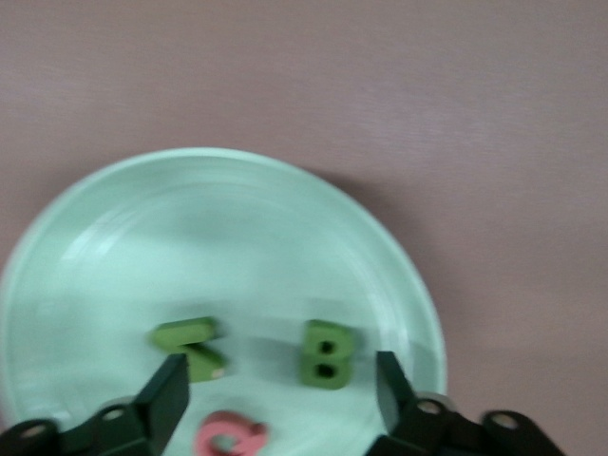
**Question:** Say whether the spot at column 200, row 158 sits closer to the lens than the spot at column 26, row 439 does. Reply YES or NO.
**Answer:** NO.

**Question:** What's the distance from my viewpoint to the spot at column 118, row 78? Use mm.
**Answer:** 164 mm.

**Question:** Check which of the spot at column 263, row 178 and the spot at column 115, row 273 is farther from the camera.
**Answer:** The spot at column 115, row 273.

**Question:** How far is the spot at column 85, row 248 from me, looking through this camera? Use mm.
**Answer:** 171 mm.

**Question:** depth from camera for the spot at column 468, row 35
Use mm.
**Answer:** 150 mm.

